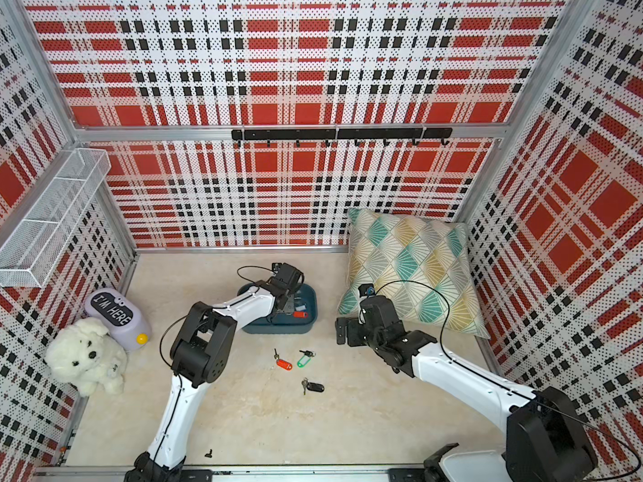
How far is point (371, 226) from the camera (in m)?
1.083
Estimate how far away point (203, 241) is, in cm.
127.7
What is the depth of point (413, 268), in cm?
96.3
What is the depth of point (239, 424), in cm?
84.4
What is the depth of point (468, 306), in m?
0.941
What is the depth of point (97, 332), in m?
0.819
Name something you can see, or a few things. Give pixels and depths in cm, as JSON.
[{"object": "black key with green tag", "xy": [304, 360], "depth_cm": 95.7}, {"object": "purple clock with yellow knob", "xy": [122, 319], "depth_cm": 92.2}]
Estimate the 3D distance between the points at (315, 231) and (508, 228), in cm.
60.3
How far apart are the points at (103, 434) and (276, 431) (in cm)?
43.6
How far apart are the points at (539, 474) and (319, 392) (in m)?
0.531
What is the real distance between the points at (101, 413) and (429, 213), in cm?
119.3
